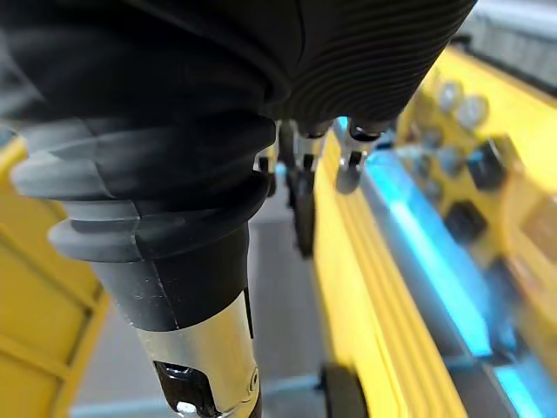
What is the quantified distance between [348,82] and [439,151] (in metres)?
0.897

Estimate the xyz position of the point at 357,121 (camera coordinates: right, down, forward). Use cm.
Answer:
(3.1, -3.5, 9.4)

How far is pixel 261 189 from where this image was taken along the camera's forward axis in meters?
0.072

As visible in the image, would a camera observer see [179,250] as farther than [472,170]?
No

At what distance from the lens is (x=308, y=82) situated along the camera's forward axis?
68 mm

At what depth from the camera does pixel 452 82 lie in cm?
72.1

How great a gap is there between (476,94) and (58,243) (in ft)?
2.844

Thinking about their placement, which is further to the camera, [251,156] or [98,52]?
[251,156]

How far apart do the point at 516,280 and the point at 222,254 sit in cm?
78.7

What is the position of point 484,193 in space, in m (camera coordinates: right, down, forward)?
(0.531, -0.064, 0.654)

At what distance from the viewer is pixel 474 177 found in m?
0.679

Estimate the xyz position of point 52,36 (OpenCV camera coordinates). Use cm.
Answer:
(-3.1, -2.6, 3.6)

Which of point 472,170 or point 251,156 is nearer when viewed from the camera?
point 251,156

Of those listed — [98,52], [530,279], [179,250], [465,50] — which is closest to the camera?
[98,52]

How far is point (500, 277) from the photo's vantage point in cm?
63.9

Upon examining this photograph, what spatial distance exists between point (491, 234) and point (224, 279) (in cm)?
79.9

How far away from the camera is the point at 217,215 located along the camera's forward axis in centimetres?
6.1

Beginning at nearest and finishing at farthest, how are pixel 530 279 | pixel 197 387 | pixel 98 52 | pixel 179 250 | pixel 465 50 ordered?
pixel 98 52, pixel 179 250, pixel 197 387, pixel 530 279, pixel 465 50

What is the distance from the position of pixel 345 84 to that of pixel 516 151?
71.1 centimetres

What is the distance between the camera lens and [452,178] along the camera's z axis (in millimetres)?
757

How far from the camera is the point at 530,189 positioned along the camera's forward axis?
538mm

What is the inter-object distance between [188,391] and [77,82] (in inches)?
3.87

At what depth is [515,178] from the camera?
1.865 ft
